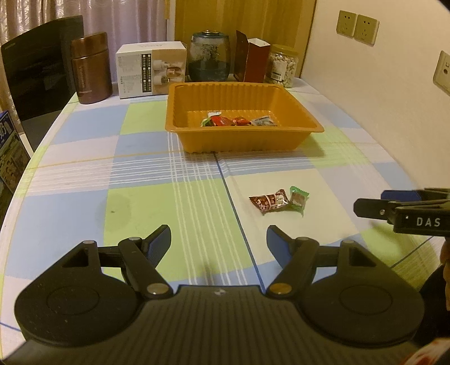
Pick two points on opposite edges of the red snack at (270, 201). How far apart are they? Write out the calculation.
True size: about 4.6 cm
Edges: (255, 205), (287, 197)
Size in the image = sqrt((287 - 255)^2 + (205 - 197)^2) = 33 px
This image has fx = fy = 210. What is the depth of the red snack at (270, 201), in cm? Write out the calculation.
Depth = focal length * true size / size in the image = 210 * 4.6 / 33 = 29.3 cm
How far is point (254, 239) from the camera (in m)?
0.249
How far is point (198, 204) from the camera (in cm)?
28.2
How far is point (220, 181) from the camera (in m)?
0.315
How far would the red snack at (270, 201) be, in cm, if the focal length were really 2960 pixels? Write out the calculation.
Depth = focal length * true size / size in the image = 2960 * 4.6 / 33 = 412.6 cm
